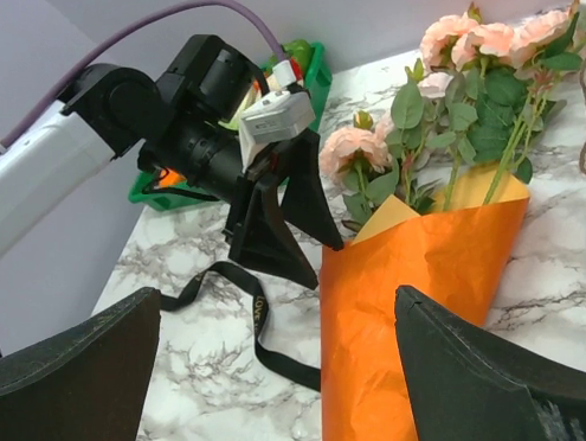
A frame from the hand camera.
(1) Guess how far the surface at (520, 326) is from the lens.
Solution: around 396 mm
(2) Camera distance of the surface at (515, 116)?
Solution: around 492 mm
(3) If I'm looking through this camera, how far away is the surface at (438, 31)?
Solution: around 587 mm
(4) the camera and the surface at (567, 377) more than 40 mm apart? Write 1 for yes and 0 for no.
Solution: 1
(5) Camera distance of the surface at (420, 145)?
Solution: around 529 mm
